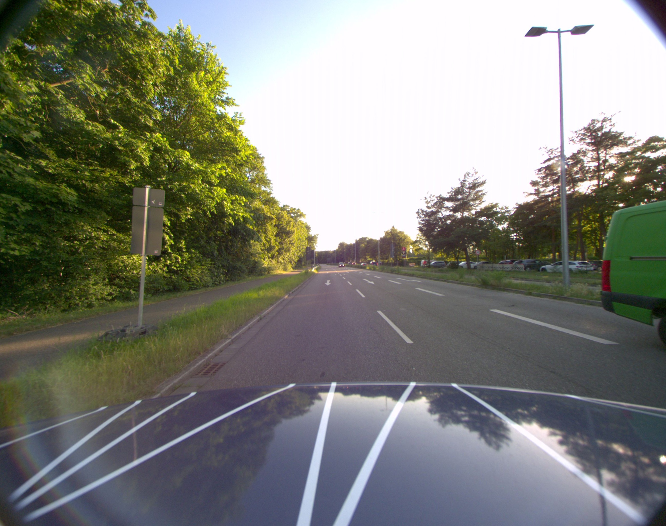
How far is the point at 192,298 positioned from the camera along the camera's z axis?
34.9ft

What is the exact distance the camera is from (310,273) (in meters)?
30.2

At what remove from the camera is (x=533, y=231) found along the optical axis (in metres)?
42.6

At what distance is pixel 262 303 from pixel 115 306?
5.16m

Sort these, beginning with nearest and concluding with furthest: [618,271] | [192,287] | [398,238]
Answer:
[618,271] < [192,287] < [398,238]

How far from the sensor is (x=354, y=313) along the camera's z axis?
7687mm

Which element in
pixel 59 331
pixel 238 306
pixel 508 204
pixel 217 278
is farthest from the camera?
pixel 508 204

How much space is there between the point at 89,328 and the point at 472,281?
55.5 feet

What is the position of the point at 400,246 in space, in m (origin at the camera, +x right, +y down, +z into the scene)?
(21.29, -6.14, 75.63)

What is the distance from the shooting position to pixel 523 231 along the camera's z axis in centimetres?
4644

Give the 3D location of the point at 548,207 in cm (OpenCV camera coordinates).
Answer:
(3479, -947, 3791)

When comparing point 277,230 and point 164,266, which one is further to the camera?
point 277,230

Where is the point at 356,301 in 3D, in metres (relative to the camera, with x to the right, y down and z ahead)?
(0.95, 1.52, 10.00)

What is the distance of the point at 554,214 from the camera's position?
37.7m

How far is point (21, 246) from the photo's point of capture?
611 centimetres

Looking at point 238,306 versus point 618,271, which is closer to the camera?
point 618,271

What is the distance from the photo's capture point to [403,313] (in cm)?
741

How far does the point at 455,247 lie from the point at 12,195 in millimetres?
43754

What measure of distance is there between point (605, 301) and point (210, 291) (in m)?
14.5

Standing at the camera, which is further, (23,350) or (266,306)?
(266,306)

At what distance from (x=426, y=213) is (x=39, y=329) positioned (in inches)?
1521

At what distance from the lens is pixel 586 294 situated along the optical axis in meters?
4.58

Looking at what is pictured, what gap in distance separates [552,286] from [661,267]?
6.48 m
